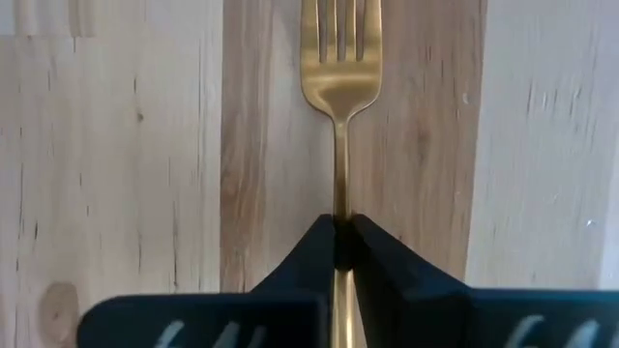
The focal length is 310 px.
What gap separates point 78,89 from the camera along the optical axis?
0.346 feet

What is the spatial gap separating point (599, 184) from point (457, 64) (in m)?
0.06

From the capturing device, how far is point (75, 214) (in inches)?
4.29

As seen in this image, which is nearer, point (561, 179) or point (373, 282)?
point (373, 282)

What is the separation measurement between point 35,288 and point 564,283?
0.18 metres

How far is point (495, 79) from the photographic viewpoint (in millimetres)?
95

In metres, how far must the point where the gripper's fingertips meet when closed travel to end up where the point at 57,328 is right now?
0.11

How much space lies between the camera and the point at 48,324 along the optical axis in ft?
0.37

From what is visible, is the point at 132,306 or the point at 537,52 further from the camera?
the point at 537,52

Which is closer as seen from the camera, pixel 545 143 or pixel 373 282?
pixel 373 282

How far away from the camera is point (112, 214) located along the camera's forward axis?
10.8 centimetres

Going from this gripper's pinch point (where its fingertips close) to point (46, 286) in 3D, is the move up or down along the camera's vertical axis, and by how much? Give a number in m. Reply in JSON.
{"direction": "down", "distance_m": 0.022}

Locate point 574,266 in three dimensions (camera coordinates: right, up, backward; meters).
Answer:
(0.082, -0.029, -0.098)

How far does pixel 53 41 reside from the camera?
10.5 cm

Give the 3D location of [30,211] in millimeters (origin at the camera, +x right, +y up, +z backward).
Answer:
(-101, -13, -110)

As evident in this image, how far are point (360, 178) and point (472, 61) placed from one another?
0.05 meters

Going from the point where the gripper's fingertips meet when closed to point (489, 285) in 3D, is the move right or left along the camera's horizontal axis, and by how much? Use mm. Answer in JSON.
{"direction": "right", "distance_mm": 46}

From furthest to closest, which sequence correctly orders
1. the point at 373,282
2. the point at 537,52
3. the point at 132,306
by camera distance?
the point at 537,52 > the point at 373,282 > the point at 132,306

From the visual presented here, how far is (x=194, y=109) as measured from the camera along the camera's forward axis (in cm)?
10.3

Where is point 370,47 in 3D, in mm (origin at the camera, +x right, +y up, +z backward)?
(17, 39, -96)

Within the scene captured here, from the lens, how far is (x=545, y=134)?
9.5cm

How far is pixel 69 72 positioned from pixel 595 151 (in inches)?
6.75

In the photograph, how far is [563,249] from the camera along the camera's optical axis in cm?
9.8

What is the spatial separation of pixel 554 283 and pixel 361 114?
0.08 metres

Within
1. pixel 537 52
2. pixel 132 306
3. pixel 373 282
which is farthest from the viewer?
pixel 537 52

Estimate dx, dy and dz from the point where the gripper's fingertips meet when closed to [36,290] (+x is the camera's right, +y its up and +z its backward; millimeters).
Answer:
(-111, -23, -3)

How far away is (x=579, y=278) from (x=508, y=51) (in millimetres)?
75
